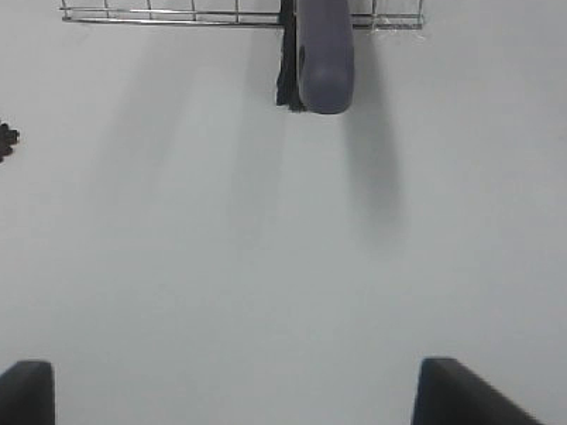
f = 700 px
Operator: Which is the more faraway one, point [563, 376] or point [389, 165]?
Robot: point [389, 165]
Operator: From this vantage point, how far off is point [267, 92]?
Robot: 530 mm
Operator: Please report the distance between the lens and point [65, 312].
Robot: 403 mm
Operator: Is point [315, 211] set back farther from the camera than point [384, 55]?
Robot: no
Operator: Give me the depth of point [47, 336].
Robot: 392 mm
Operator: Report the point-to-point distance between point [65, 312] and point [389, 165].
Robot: 231 mm
